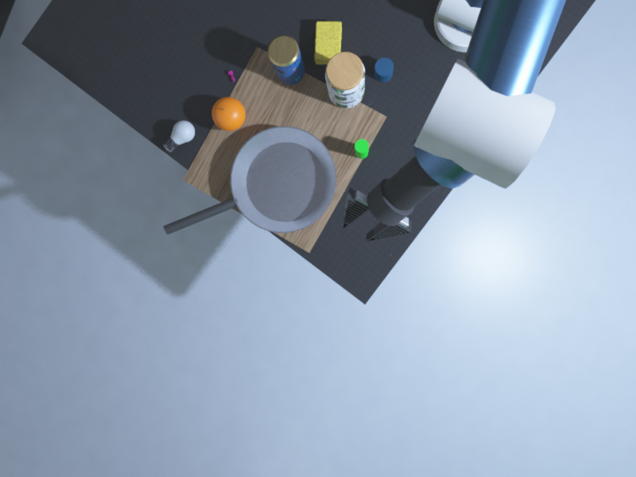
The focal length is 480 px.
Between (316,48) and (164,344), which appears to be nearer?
(316,48)

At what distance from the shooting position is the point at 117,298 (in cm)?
190.8

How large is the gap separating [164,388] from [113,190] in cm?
81.1

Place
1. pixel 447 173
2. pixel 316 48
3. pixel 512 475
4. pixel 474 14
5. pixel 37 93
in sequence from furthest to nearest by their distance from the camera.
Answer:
pixel 37 93 → pixel 512 475 → pixel 316 48 → pixel 474 14 → pixel 447 173

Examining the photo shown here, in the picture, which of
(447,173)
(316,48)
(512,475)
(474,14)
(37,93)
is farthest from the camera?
(37,93)

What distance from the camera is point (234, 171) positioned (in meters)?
1.09

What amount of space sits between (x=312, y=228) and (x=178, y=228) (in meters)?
0.30

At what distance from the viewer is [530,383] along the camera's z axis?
1.76 meters

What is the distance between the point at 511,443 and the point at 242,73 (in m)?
1.58

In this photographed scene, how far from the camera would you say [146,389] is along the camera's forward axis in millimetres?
1890

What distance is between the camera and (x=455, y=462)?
5.842ft

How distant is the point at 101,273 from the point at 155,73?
104.7cm

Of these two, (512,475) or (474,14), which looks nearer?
(474,14)

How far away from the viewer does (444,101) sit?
51.1cm

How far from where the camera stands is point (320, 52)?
42.55 inches

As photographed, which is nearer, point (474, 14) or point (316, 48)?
point (474, 14)

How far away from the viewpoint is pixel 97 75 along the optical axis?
116.4 cm

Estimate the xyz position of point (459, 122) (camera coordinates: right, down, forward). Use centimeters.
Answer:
(15.2, -12.5, 51.4)

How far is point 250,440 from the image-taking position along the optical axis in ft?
6.07

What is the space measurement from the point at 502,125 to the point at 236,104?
2.301ft

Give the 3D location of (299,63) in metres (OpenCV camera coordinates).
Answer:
(-0.040, -0.377, 1.032)

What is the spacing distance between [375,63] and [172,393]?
1456 mm

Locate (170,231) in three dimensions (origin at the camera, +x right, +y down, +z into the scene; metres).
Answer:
(-0.328, -0.015, 1.066)
